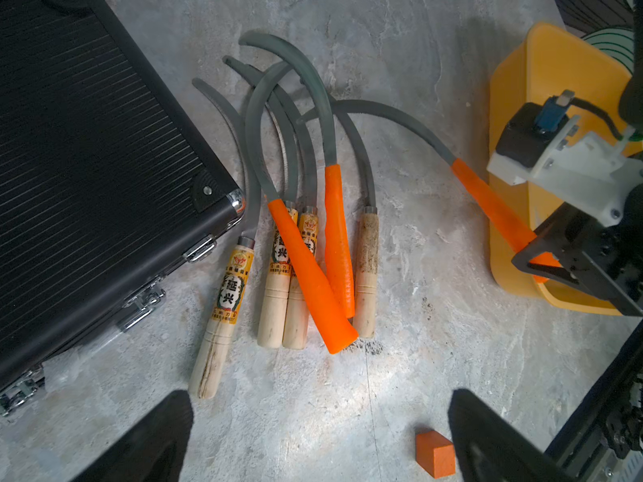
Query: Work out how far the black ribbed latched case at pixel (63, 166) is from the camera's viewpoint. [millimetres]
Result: 181mm
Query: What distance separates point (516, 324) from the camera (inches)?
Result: 15.1in
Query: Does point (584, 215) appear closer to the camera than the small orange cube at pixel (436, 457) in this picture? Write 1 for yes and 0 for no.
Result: 1
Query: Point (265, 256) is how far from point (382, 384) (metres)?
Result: 0.189m
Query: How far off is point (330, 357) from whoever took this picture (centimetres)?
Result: 29.0cm
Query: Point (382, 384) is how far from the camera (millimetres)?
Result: 305mm
